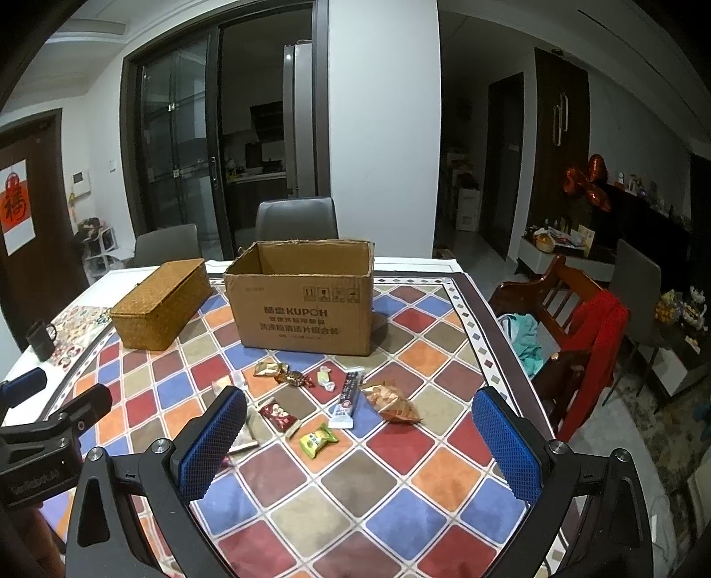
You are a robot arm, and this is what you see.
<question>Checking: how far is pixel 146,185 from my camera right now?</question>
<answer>1.45 m</answer>
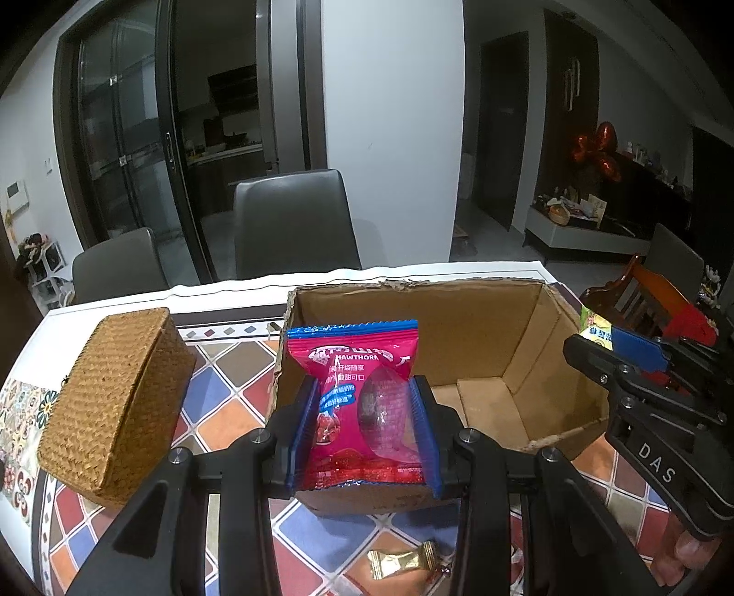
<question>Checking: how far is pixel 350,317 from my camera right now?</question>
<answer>0.24 m</answer>
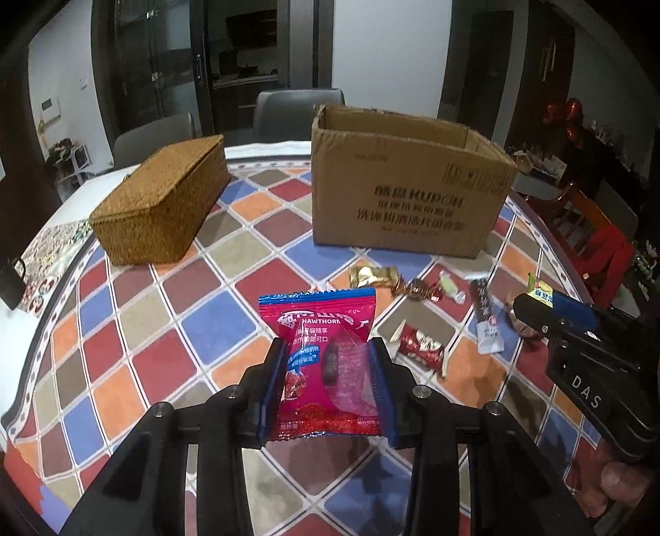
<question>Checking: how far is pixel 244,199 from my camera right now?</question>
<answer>0.40 m</answer>
